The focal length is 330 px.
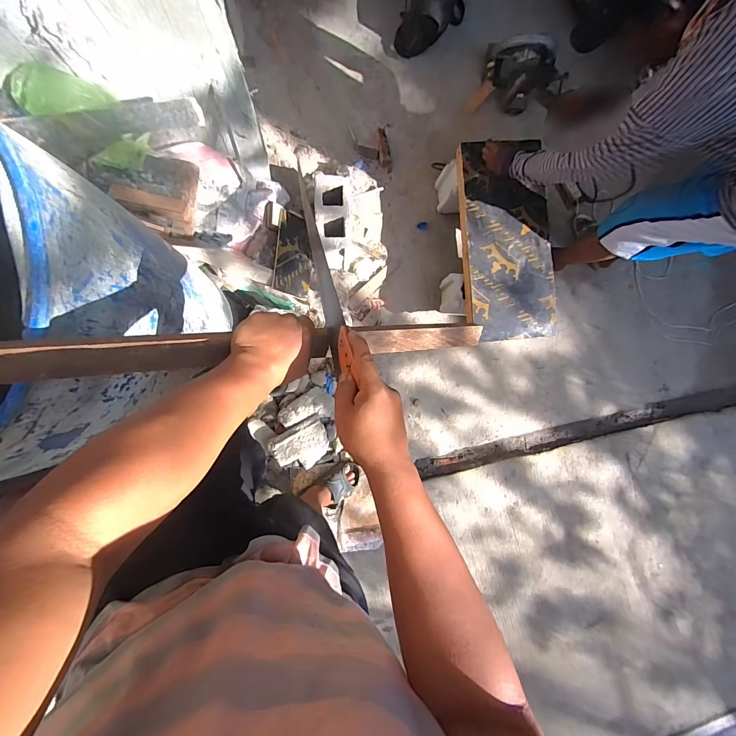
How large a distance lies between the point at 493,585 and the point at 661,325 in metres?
1.329

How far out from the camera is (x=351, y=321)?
4.236ft

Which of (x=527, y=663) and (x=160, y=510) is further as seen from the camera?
(x=527, y=663)

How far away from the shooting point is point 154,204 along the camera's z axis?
859 mm

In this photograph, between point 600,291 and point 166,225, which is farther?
point 600,291

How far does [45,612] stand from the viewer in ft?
0.556

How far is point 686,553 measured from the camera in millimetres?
1448

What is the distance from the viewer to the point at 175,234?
939 mm

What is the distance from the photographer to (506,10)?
139.8 centimetres

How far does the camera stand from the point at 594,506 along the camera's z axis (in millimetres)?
1432

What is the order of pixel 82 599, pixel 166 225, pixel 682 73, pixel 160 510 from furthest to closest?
pixel 166 225 → pixel 682 73 → pixel 160 510 → pixel 82 599

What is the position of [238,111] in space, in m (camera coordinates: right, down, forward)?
(-0.360, -0.713, 0.927)

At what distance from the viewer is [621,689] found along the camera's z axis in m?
1.400

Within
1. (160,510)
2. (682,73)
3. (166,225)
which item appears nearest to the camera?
(160,510)

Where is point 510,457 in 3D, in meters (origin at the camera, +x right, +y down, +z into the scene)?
(0.610, 0.382, 1.429)

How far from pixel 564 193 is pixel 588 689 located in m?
2.047

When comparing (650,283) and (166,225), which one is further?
(650,283)

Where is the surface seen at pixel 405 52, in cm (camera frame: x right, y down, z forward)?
(15.1, -125.9, 133.4)

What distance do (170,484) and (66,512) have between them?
0.067m

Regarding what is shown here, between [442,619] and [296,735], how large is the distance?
0.143m

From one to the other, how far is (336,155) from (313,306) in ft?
2.056

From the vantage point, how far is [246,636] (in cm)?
28.1

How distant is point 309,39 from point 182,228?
3.581 ft
